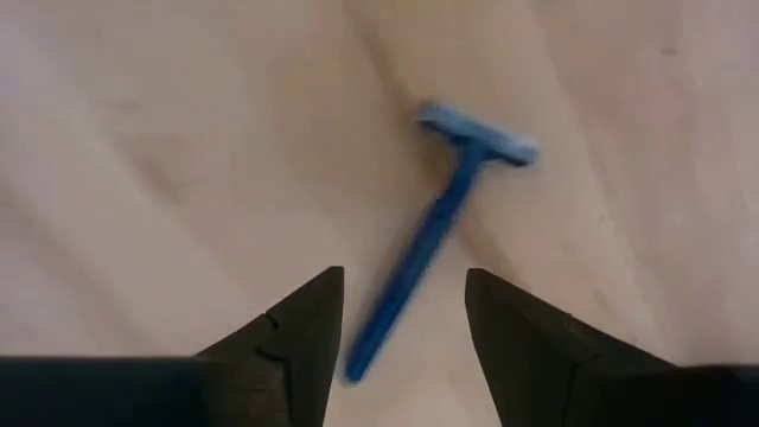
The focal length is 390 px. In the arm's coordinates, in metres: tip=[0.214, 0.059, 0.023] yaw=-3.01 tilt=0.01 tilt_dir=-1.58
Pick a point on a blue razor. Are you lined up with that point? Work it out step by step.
Blue razor: at (441, 223)
Spot straight below the gripper: (405, 230)
Error right in the picture: about 0.013 m
Error up in the picture: about 0.004 m
Picture right, in the arm's axes = (cos(yaw), sin(yaw)) = (cos(-3.01), sin(-3.01)) = (-0.991, -0.131)
Picture up, in the arm's axes = (-sin(yaw), cos(yaw)) = (0.131, -0.991)
Move = error right * picture right + error up * picture up = 0.013 * (-0.991, -0.131) + 0.004 * (0.131, -0.991) = (-0.012, -0.006) m
Goal = tip + move = (0.214, 0.059) + (-0.012, -0.006) = (0.202, 0.053) m
Distance to move = sqrt((-0.012)^2 + (-0.006)^2) = 0.013 m
Lined up (within 0.02 m)? 0.013 < 0.02, so yes
